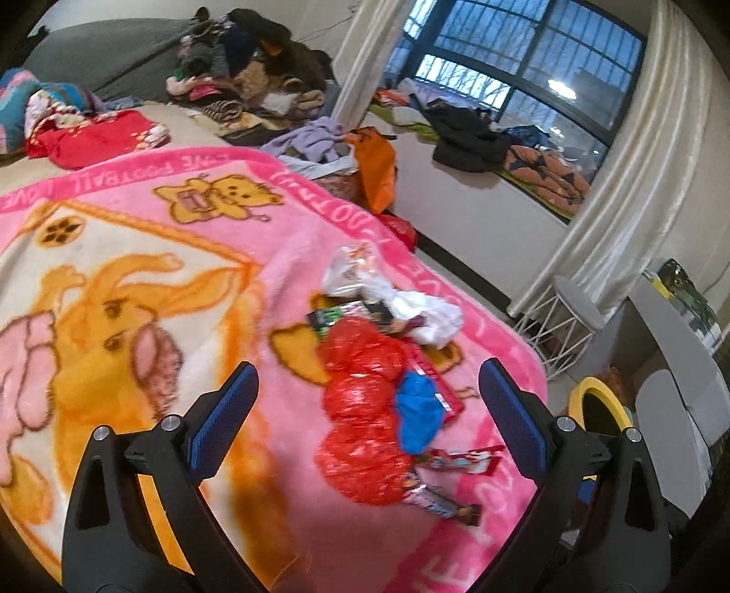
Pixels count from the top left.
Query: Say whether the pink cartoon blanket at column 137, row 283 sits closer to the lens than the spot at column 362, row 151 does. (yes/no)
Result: Yes
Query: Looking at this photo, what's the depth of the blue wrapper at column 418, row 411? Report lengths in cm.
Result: 19.7 cm
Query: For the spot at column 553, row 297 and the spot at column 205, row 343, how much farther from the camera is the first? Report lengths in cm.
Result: 84.6 cm
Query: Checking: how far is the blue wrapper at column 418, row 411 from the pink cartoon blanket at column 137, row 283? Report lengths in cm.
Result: 29.2 cm
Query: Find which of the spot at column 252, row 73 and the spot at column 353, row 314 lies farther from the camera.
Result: The spot at column 252, row 73
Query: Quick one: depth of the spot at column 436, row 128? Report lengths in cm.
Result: 140.3 cm
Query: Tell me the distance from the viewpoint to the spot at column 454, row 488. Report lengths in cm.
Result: 18.3 cm
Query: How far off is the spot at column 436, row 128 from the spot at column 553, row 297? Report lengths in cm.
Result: 111.4 cm
